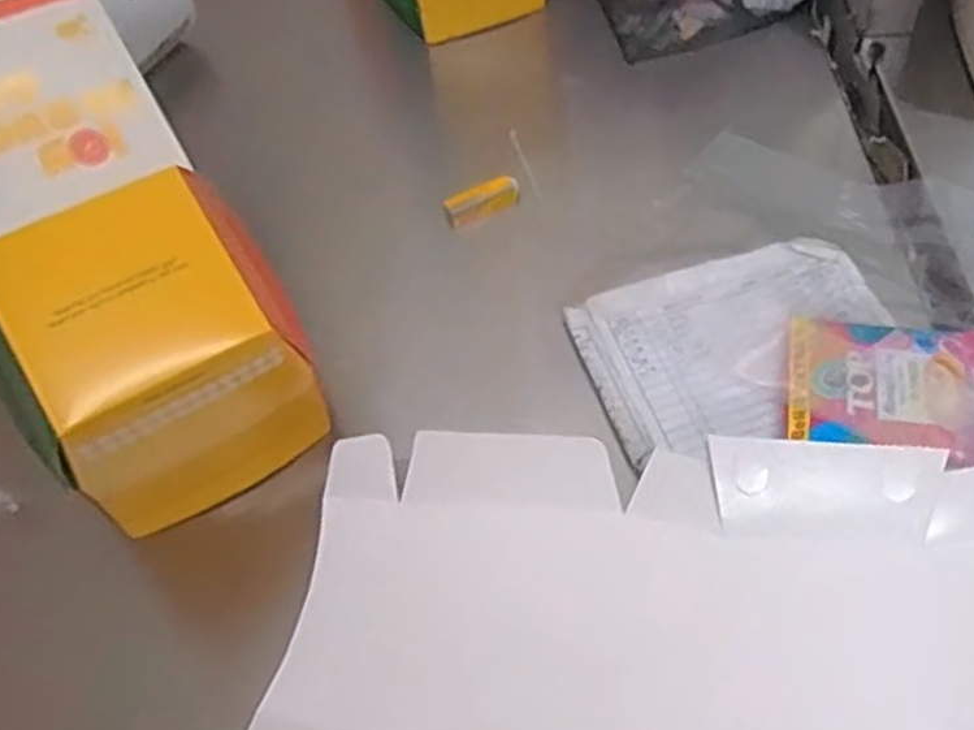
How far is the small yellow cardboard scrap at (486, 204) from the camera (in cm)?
57.6
